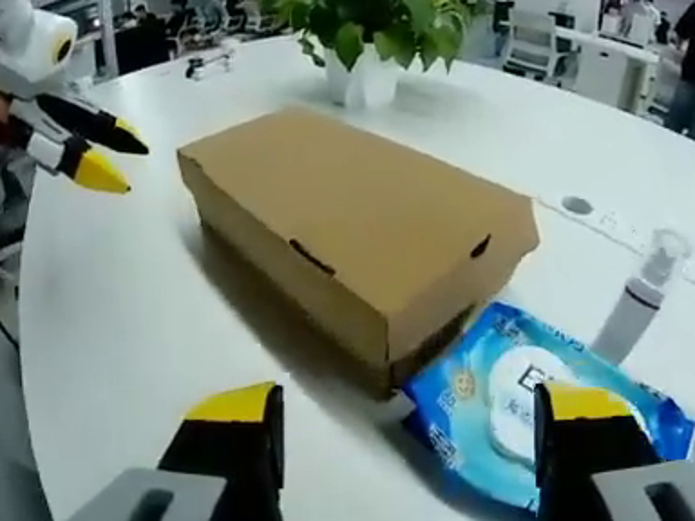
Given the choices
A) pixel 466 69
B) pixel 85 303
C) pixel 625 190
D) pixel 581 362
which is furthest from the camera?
pixel 466 69

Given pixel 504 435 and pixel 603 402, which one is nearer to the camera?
pixel 603 402

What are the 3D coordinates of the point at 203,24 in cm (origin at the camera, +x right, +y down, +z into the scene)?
(-249.9, -368.5, 500.7)

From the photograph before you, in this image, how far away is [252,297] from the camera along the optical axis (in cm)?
31.9

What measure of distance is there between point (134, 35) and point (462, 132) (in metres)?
2.587

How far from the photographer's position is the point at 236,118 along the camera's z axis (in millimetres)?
674

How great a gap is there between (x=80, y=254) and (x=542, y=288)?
0.497 meters

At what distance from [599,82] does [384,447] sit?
3.100 m

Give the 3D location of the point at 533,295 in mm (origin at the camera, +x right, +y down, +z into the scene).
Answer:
(157, 33, 298)

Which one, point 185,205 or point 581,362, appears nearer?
point 581,362

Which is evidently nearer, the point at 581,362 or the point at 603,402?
the point at 603,402

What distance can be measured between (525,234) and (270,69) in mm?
995

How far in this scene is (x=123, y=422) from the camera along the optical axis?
8.88 inches

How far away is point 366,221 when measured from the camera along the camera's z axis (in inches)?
9.41

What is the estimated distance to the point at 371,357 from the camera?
0.217 metres

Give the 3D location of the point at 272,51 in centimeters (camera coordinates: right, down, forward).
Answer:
(-31.1, -77.7, 127.3)

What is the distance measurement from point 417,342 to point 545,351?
8.3 cm

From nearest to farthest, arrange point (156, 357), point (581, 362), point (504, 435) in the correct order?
point (504, 435) → point (581, 362) → point (156, 357)

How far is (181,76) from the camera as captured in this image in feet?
3.481

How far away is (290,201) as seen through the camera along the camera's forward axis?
0.262 metres

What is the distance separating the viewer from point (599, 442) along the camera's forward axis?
6.5cm

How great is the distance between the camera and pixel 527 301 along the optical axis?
295 millimetres

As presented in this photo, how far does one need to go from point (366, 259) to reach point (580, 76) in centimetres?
308.2
